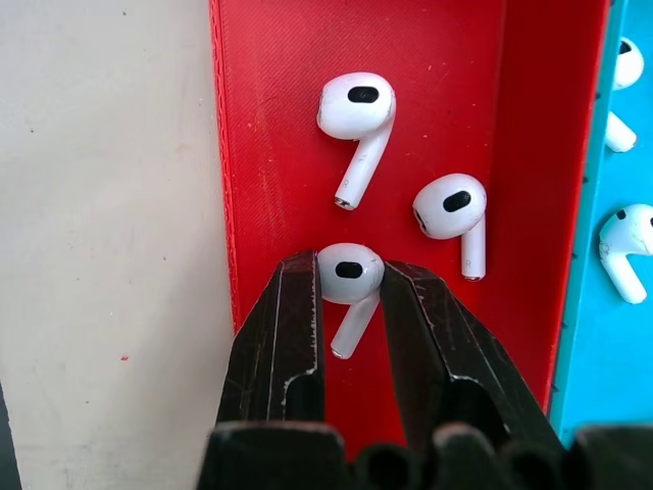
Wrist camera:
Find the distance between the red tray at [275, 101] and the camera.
Maybe 0.096 meters.

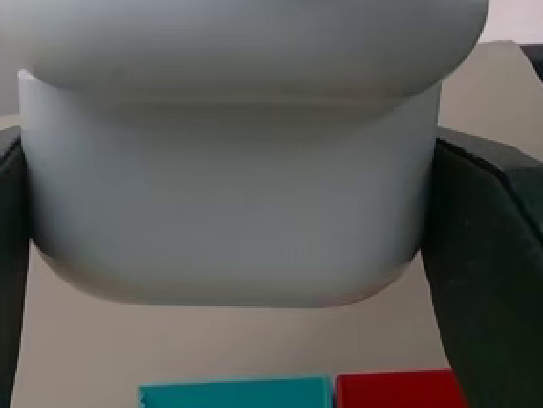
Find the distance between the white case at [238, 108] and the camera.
Maybe 0.081 meters.

